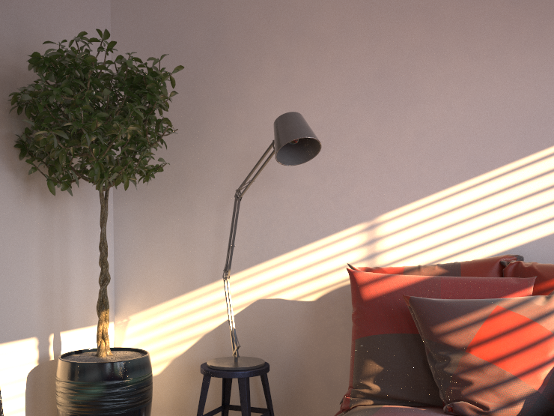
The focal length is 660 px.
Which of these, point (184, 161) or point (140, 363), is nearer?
point (140, 363)

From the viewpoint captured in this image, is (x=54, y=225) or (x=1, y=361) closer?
(x=1, y=361)

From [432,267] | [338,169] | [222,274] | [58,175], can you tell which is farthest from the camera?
[222,274]

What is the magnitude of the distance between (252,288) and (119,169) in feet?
3.09

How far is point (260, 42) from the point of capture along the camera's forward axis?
137 inches

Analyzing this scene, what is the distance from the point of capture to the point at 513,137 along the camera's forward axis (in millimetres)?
2963

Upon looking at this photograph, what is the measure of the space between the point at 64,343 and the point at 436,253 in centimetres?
193

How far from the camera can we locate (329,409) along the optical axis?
10.7 feet

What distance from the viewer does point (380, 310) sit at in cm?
252

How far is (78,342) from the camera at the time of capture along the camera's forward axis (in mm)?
3491

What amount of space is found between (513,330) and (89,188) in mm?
2349

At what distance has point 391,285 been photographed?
2586 mm

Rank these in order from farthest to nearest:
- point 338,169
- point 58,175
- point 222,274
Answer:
point 222,274, point 338,169, point 58,175

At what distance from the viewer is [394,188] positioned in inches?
125

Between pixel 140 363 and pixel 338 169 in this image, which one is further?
pixel 338 169

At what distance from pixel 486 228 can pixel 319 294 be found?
2.86 ft

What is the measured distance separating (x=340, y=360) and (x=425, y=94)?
1344mm

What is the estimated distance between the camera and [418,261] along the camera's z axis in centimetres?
311

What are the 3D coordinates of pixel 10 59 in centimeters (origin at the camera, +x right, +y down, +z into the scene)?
(-121, -67, 315)

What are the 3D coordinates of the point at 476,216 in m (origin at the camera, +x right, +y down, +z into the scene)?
(0.91, 0.04, 3.01)

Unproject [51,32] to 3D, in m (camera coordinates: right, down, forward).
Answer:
(-1.11, -0.85, 3.41)

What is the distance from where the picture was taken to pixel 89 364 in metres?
2.91

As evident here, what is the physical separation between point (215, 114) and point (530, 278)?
1819 mm
